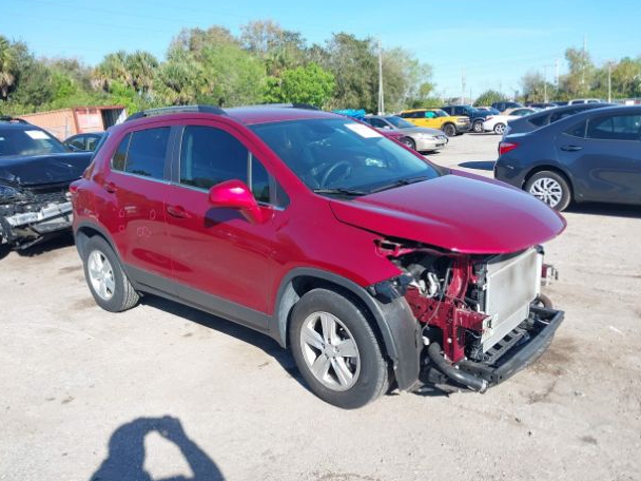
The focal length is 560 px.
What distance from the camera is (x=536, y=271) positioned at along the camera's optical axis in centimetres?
395

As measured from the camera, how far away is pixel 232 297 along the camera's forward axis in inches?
163

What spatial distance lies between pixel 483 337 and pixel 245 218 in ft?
5.71

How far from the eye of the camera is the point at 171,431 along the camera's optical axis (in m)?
3.54

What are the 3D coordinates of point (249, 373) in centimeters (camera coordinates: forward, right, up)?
(421, -53, -100)

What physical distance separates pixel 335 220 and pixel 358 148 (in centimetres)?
116

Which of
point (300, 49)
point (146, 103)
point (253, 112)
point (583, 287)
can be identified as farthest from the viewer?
point (300, 49)

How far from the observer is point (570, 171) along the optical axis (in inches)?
328

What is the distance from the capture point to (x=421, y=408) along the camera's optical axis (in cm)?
362

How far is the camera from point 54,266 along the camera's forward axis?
24.9 feet

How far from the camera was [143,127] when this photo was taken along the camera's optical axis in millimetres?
4988

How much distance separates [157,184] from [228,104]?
41176 millimetres

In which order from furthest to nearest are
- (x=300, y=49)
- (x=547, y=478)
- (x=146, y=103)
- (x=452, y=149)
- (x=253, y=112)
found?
(x=300, y=49)
(x=146, y=103)
(x=452, y=149)
(x=253, y=112)
(x=547, y=478)

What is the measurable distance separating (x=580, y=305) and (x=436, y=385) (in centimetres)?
246

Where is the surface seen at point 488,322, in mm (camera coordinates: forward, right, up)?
(3270, 971, -472)

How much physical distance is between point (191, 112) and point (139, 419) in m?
2.38

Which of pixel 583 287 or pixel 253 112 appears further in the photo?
pixel 583 287

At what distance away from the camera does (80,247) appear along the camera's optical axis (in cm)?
580

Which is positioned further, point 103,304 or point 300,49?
point 300,49

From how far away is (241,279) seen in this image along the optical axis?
4.03m

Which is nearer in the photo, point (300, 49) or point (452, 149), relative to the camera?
point (452, 149)

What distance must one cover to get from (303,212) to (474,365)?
54.9 inches

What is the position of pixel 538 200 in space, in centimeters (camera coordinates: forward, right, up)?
(396, 152, 28)
